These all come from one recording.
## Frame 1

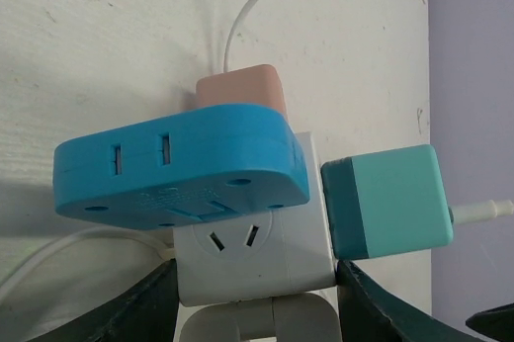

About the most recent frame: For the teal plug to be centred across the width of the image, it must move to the left.
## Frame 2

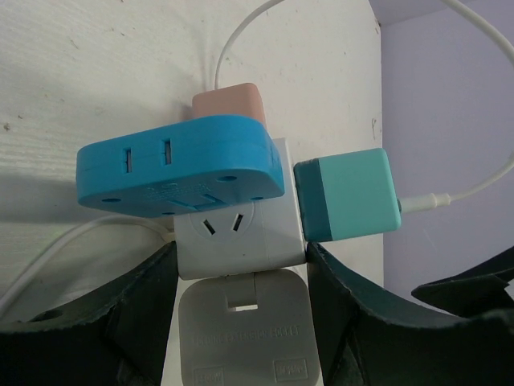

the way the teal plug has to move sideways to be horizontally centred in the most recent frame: left.
